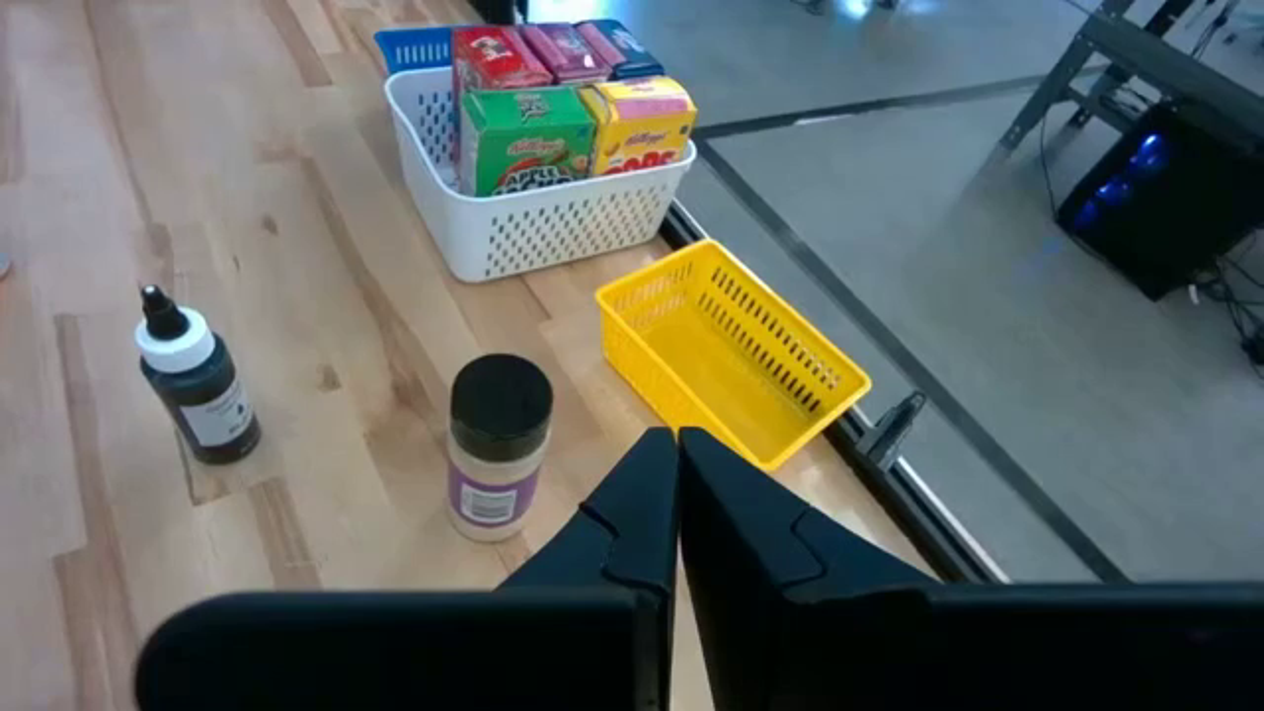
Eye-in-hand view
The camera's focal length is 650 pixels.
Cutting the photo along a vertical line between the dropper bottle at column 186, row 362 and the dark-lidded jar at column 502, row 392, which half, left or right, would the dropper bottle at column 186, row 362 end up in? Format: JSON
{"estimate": "left"}
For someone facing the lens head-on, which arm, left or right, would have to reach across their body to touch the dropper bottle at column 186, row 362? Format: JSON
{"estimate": "left"}
